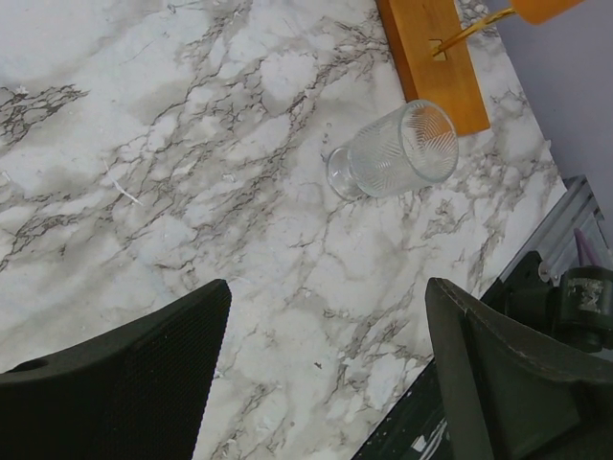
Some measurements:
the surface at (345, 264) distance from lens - 15.9 in.
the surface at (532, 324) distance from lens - 18.3 in.
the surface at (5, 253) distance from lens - 11.0 in.
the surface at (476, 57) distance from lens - 22.0 in.
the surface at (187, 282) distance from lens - 13.0 in.
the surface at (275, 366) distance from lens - 14.0 in.
